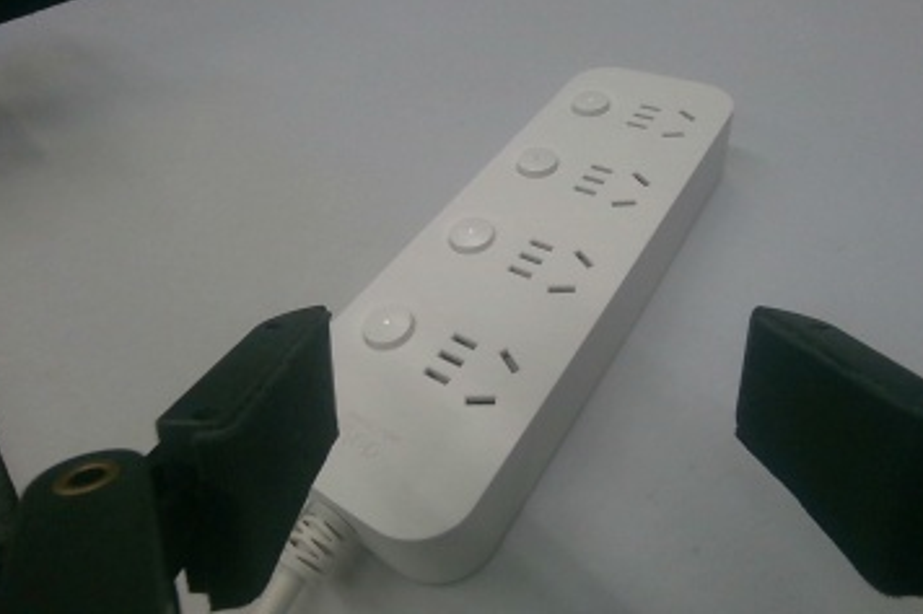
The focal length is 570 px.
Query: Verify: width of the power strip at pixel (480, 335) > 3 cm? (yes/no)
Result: yes
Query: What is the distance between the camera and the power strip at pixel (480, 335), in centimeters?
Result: 15.4 cm
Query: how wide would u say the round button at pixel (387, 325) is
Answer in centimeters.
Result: 1.4 cm
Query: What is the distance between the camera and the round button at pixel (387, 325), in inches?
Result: 6.3 in
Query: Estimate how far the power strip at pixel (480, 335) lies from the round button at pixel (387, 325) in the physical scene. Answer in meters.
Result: 0.027 m
